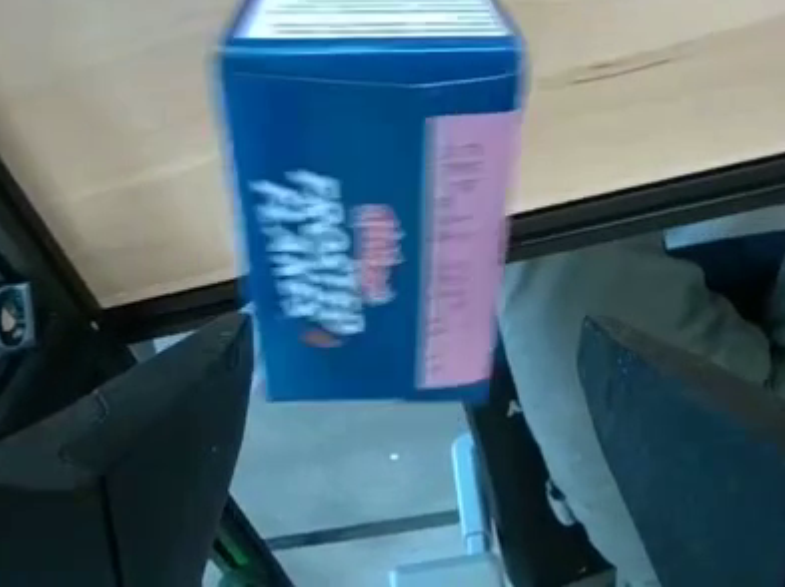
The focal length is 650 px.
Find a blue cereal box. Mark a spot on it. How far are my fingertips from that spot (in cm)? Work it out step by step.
Where the fingertips would meet: pixel (425, 346), depth ≈ 11.0 cm
Blue cereal box: pixel (372, 168), depth ≈ 9.5 cm
Ahead = object depth - fingertip depth = 9.5 - 11.0 = -1.5 cm
Right of the fingertips ≈ -0.9 cm
Down from the fingertips ≈ -2.9 cm
Total distance = √(ahead² + right² + down²) = √((-1.5)² + (-0.9)² + (-2.9)²) = 3.4 cm
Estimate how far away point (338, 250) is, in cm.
10.4
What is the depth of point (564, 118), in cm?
21.9
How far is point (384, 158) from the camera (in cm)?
9.4
